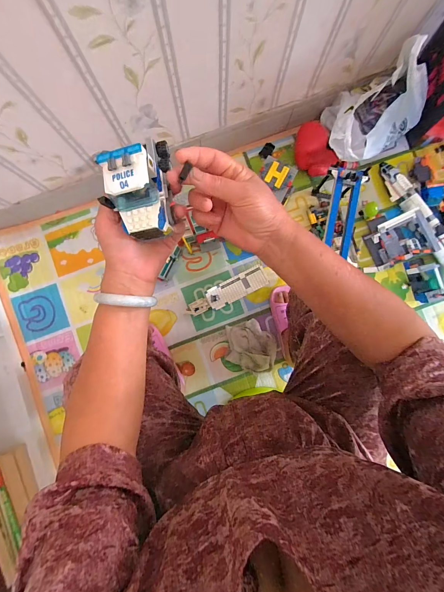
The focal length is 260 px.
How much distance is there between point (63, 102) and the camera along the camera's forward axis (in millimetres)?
512

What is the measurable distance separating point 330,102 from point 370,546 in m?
1.016

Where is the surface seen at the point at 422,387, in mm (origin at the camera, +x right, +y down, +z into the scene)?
(191, 87, 250)

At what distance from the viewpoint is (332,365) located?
40.2 cm

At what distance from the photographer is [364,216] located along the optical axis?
833 millimetres

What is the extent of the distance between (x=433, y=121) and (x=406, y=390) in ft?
2.910

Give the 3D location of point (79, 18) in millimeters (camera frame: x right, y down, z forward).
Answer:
(-212, -416, 394)

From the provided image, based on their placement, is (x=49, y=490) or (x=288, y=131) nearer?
(x=49, y=490)

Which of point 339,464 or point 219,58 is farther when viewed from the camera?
point 219,58

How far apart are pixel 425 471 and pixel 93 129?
0.797 m

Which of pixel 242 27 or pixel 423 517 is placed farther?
pixel 242 27

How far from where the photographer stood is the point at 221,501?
253mm

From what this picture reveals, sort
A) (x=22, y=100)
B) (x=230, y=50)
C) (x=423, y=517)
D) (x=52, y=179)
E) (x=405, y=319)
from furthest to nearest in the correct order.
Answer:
(x=52, y=179), (x=230, y=50), (x=22, y=100), (x=405, y=319), (x=423, y=517)

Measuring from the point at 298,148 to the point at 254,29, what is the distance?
1.136ft

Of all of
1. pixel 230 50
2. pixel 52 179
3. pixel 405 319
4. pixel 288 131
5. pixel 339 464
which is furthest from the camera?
pixel 288 131

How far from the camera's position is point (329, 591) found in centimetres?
18.0

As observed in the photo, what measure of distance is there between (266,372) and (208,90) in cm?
75.1

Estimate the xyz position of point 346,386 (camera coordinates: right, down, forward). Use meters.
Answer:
(0.186, 0.135, 0.392)

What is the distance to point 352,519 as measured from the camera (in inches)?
8.28

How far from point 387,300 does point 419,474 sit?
169mm

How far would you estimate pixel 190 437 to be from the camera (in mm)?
442

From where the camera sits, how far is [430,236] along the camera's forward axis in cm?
73.5

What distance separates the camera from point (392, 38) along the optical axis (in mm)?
668
